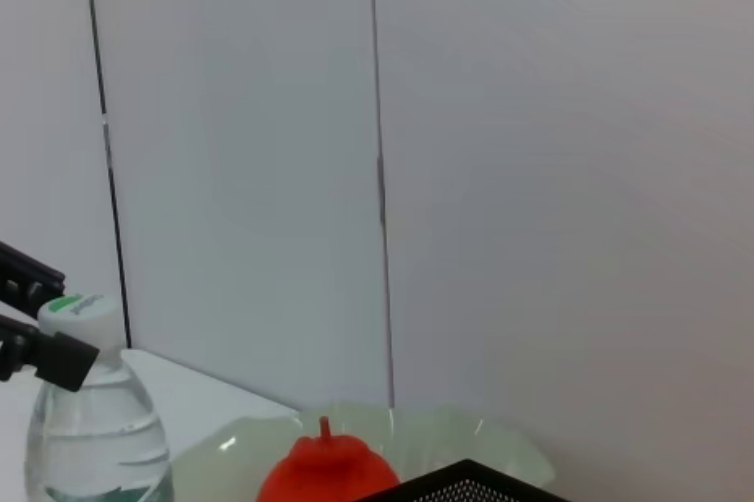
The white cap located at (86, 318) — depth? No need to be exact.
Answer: ~17in
